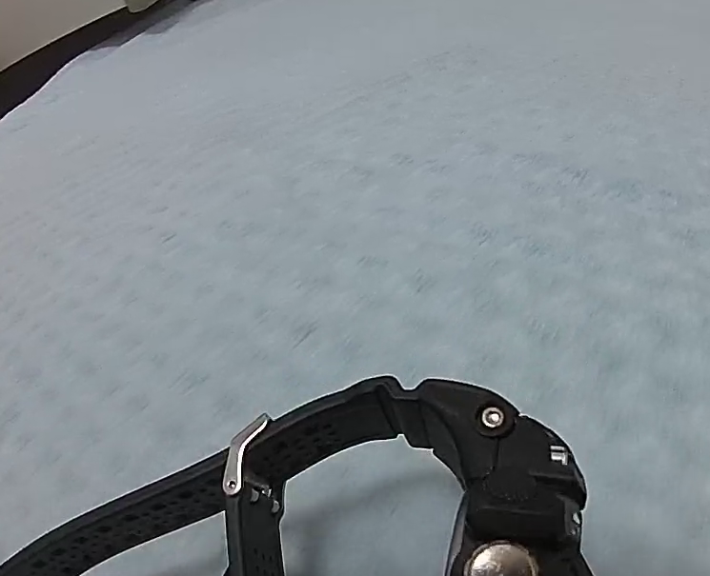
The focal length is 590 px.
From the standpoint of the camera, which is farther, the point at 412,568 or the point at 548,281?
the point at 548,281

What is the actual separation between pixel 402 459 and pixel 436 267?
0.079 m

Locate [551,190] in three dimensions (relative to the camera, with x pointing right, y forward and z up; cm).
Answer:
(7.8, 22.7, 4.2)

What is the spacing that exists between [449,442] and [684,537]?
7.2cm

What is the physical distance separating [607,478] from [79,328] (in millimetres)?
219

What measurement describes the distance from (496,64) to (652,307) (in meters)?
0.239

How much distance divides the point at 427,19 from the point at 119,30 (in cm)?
70.5

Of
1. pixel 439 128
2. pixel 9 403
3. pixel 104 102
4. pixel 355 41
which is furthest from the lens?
pixel 104 102

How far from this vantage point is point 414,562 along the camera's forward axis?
124mm

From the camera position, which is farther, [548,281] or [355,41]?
[355,41]

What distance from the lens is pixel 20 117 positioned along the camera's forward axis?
70.4cm

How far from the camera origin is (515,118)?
0.286 meters

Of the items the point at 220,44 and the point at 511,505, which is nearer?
the point at 511,505

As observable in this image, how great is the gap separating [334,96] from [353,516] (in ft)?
0.948

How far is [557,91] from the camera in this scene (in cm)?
30.4

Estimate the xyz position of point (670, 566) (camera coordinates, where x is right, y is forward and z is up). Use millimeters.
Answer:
(71, 106, -59)

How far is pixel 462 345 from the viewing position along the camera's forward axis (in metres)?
0.173

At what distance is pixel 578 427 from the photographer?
0.142 meters

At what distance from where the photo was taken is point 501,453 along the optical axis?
3.16 inches

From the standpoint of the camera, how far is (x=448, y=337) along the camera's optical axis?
0.580 feet

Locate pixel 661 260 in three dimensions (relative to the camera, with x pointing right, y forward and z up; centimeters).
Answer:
(10.5, 18.4, 1.4)

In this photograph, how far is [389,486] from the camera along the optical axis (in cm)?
14.2

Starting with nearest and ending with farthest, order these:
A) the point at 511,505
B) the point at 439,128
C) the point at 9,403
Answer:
the point at 511,505, the point at 9,403, the point at 439,128
